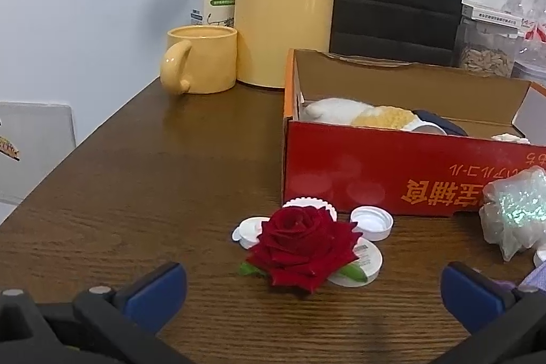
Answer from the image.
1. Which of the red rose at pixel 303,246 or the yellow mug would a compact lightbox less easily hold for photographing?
The yellow mug.
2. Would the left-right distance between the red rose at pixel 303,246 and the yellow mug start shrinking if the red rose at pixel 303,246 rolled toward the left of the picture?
Yes.
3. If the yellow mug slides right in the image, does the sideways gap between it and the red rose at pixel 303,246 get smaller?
Yes.
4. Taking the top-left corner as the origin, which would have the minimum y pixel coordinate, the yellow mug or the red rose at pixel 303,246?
The yellow mug.
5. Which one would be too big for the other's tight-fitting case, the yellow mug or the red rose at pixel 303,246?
The yellow mug.
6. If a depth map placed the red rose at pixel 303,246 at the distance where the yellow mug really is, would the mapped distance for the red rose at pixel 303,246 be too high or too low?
Too high.
